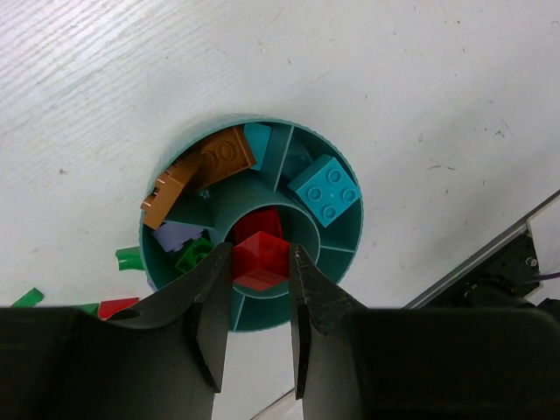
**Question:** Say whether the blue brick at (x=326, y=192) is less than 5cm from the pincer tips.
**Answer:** no

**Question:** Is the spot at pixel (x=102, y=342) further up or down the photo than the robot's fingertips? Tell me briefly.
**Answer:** In the photo, the spot at pixel (x=102, y=342) appears further down.

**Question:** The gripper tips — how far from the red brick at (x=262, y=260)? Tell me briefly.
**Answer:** It's 1.1cm.

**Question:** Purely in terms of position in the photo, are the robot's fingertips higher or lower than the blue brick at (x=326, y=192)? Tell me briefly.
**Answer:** The robot's fingertips are lower in the photo.

